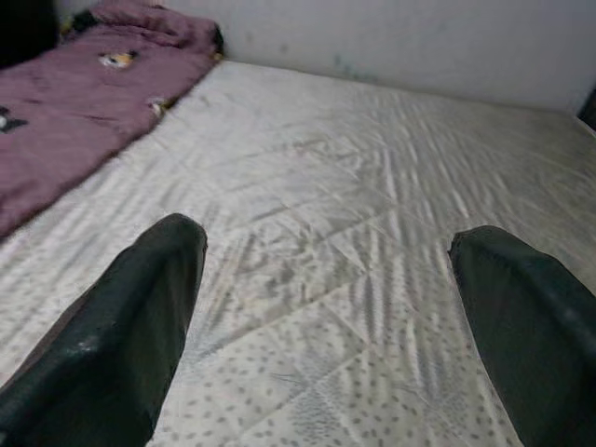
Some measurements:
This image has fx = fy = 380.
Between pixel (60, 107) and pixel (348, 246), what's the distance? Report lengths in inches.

About 28.9 in.

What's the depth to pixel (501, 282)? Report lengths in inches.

3.1 in.

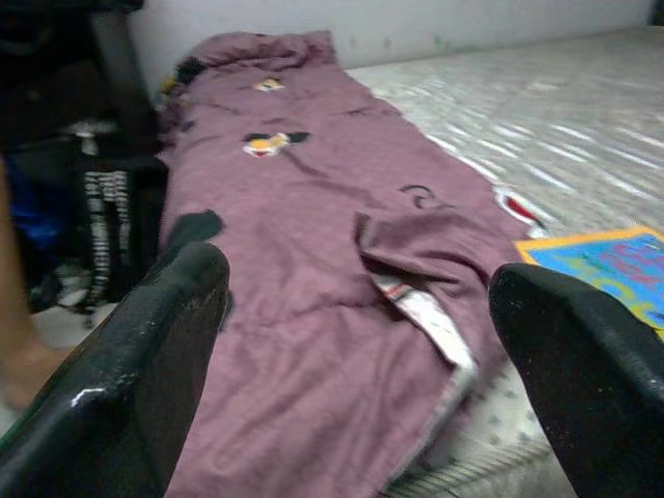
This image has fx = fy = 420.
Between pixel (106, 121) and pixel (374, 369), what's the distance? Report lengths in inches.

About 40.3 in.

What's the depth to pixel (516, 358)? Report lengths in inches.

3.7 in.

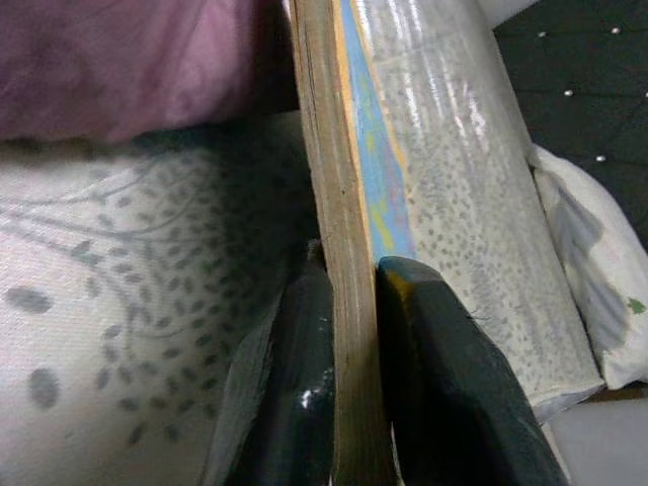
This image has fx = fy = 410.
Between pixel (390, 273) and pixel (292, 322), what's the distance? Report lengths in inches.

About 1.0 in.

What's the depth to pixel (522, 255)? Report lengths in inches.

22.7 in.

